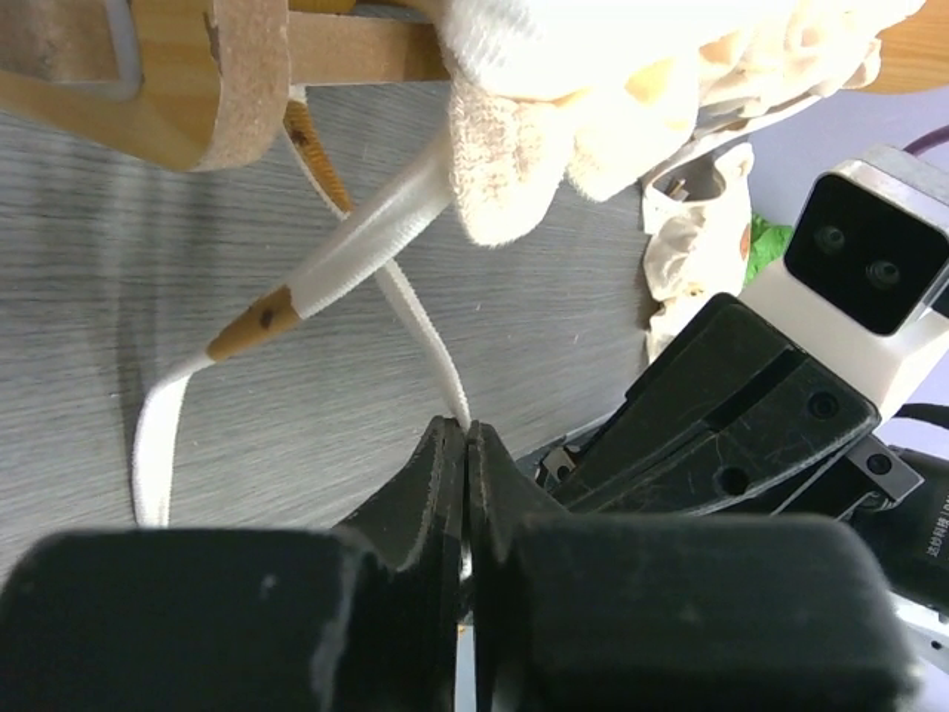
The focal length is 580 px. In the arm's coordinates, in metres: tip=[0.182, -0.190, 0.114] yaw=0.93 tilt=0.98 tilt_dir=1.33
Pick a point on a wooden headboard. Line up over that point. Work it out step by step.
Wooden headboard: pixel (914, 43)
Spot straight below the gripper: (223, 320)
Offset right in the image ≈ 0.427 m
Offset up in the image ≈ 0.076 m
Image right, in the arm's axes = (cos(yaw), sin(yaw)) = (cos(0.93), sin(0.93)) = (0.598, 0.802)
Image up, in the arm's axes = (-sin(yaw), cos(yaw)) = (-0.802, 0.598)
Move = offset right * image right + offset up * image up = 0.427 * (0.598, 0.802) + 0.076 * (-0.802, 0.598) = (0.194, 0.388) m
New position = tip + move = (0.182, -0.190) + (0.194, 0.388) = (0.376, 0.198) m
Distance to move = sqrt(0.194^2 + 0.388^2) = 0.434 m
Lined up before moving (within 0.02 m)? 0.434 >= 0.02, so no
